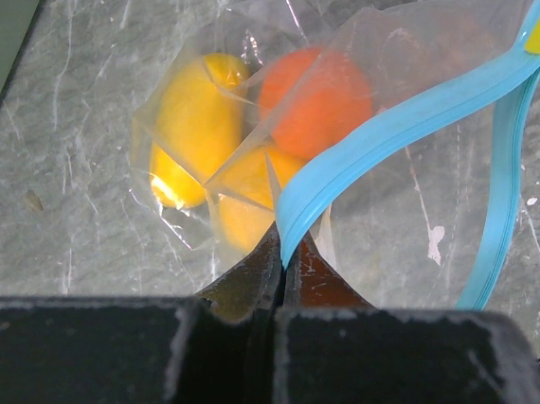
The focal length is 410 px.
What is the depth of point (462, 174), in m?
0.328
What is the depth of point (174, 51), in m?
0.331
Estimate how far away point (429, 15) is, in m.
0.311
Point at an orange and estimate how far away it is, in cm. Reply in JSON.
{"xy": [328, 98], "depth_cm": 26.9}
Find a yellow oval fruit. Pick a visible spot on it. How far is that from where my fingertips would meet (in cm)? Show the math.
Where the fingertips would meet: at (291, 227), depth: about 14.9 cm
Yellow oval fruit: at (199, 119), depth: about 28.5 cm
Forward = object depth - fingertip depth = 28.5 - 14.9 = 13.6 cm
Right of the fingertips: about -7.0 cm
Down from the fingertips: about -5.9 cm
Straight-line distance = sqrt(forward^2 + right^2 + down^2) = sqrt(13.6^2 + (-7.0)^2 + (-5.9)^2) = 16.4 cm
